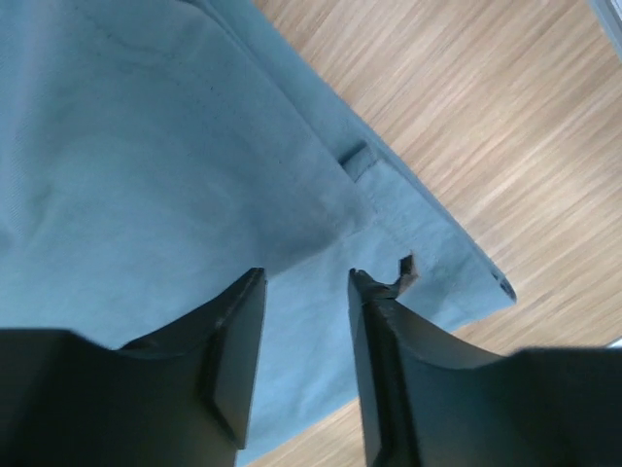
### The spot at pixel (474, 199) from the spot at pixel (247, 184), distance in millimeters? Number only.
101

### Say how far the spot at pixel (590, 324) is from the spot at pixel (399, 443). Give it in millimeters. Number only.
230

### Where along the depth axis is the spot at pixel (247, 184), counting from the camera in millimeters? Number only.
152

### Which one is more in the foreground, the spot at pixel (255, 75) or the spot at pixel (399, 443)?
spot at pixel (399, 443)

### Estimate the camera's range to the spot at pixel (570, 264). Give it in millimeters. Number only.
202

